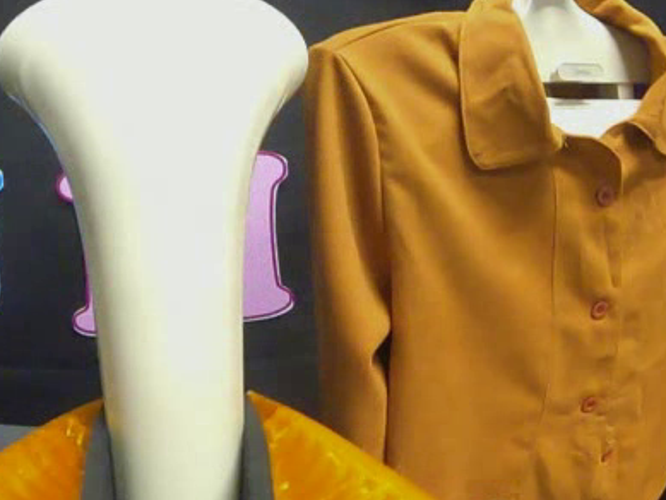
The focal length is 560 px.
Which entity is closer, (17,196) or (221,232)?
(221,232)

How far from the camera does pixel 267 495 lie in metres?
0.102

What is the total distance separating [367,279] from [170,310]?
24.3 cm

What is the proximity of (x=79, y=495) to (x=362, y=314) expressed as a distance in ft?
0.869

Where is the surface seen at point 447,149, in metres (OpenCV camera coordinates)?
(0.072, -0.067, 0.335)

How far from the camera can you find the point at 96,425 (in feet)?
0.389

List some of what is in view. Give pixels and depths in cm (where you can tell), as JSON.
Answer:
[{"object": "white garment steamer", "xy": [160, 206], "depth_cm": 11.1}, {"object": "orange-brown buttoned shirt", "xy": [526, 274], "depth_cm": 34.7}, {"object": "white hanger", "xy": [564, 35]}]

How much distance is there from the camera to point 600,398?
1.182 feet

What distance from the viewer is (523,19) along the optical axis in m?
0.348

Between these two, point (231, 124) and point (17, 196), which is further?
point (17, 196)

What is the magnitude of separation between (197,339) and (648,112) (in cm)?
35.8

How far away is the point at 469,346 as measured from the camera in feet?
1.152

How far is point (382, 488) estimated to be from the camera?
10.5 centimetres

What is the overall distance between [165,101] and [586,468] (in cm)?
41.5

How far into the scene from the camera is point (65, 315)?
0.855 metres

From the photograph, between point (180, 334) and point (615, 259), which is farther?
point (615, 259)

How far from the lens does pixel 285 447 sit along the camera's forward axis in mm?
121

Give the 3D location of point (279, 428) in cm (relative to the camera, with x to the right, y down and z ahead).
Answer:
(-1.0, 4.9, 12.9)
